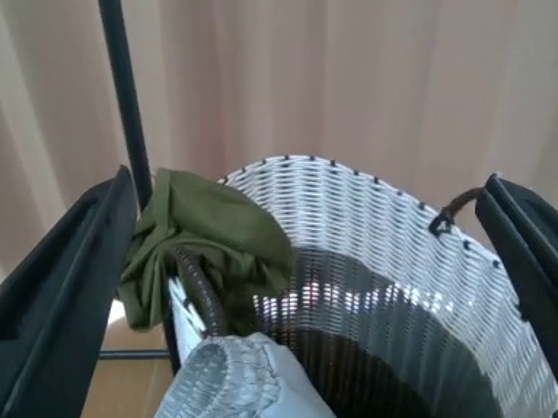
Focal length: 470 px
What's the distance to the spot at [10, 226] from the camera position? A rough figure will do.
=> Around 98 cm.
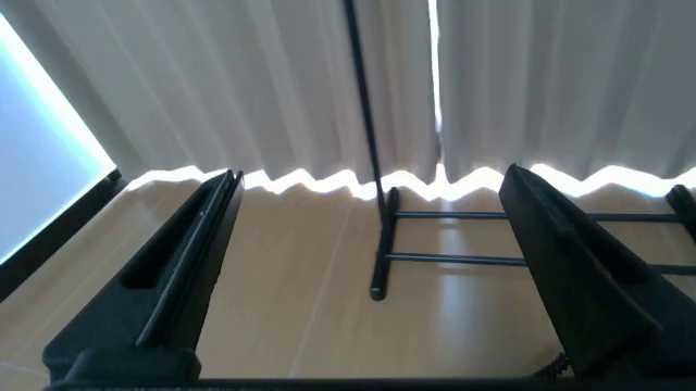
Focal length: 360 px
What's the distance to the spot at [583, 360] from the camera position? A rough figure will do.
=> Around 15 cm.
